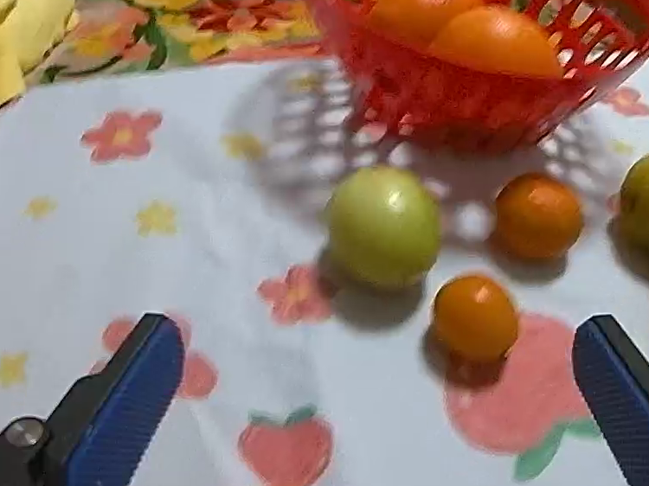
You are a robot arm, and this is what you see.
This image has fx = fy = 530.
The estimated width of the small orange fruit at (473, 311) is 3 cm.
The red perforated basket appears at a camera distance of 35 cm.
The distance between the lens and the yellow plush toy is 69 cm.
